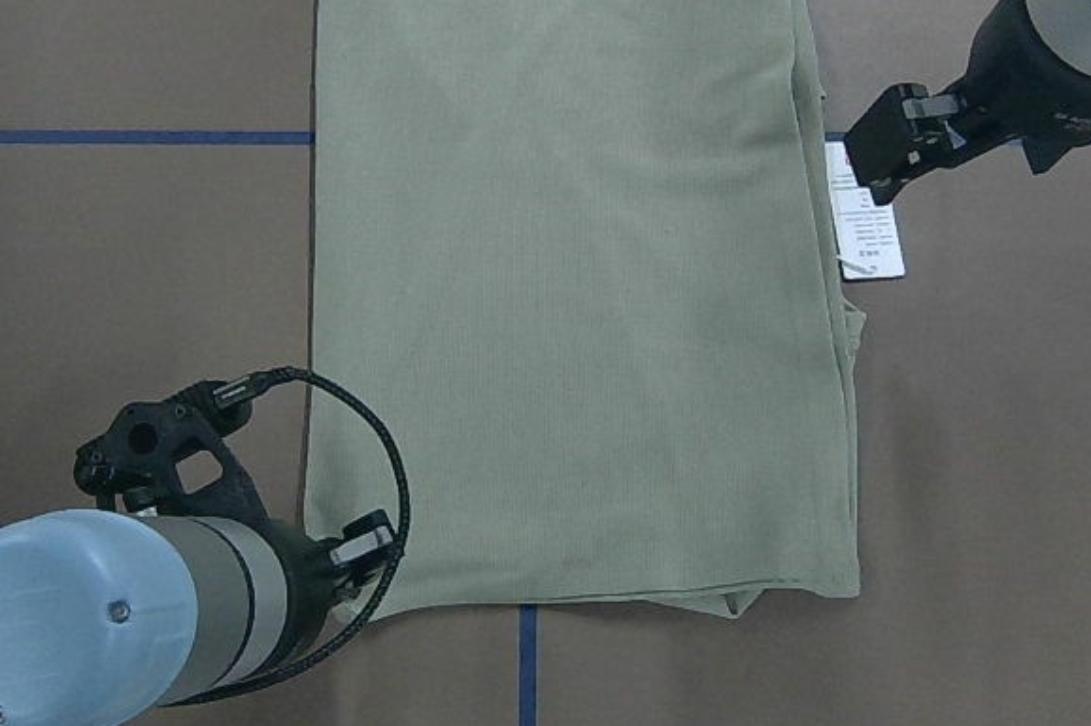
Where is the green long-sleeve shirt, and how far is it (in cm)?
(584, 336), 85.0 cm
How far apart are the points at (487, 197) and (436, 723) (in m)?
0.337
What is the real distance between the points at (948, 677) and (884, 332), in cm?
21.6
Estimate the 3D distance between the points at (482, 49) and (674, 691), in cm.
44.9
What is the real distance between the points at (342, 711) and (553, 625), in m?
0.132
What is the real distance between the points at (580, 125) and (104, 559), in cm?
52.4
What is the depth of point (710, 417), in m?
0.831
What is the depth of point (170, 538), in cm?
50.2
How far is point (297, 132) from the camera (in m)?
0.900
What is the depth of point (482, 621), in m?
0.787
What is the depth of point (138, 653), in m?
0.447
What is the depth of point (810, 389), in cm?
83.0
